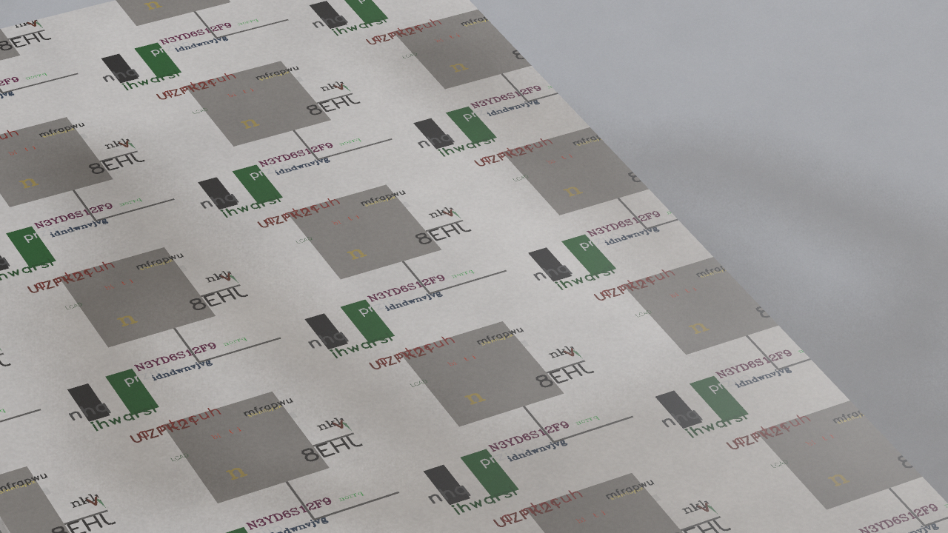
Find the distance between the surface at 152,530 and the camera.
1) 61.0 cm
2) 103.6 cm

1

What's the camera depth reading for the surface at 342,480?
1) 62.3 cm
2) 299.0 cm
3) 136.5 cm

1

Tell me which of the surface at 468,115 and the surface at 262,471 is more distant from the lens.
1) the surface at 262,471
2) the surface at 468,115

2

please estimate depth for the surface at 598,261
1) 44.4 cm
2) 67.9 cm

2

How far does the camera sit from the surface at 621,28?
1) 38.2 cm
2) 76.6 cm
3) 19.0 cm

2

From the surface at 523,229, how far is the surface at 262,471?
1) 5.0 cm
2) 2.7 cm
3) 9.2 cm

3

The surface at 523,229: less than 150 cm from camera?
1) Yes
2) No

1

